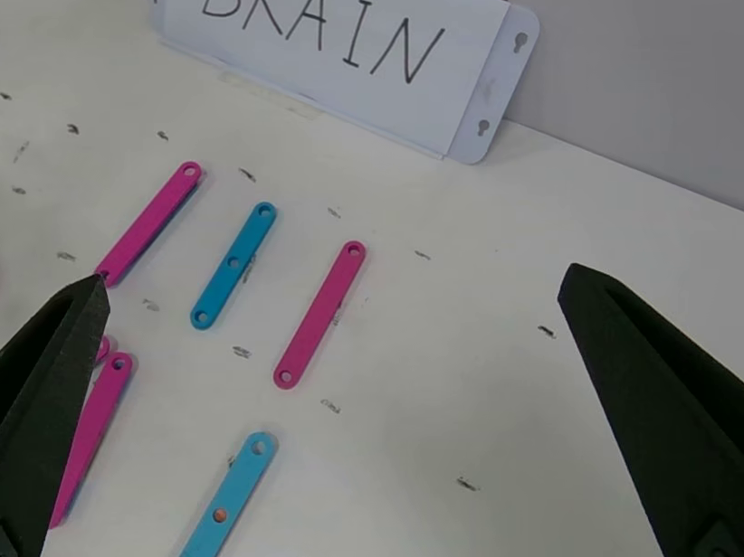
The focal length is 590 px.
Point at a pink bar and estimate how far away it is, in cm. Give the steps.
Pixel: (330, 297)
Edges: (279, 387), (360, 243)
Size in pixels = √((360 − 279)² + (387 − 243)²) = 165 px
Real size ≈ 13.1 cm
Depth = focal length × real size ÷ size in pixels = 590 × 13.1 ÷ 165 = 46.8 cm
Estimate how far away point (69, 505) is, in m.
0.406
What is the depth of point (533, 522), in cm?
37.9
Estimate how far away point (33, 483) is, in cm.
9.8
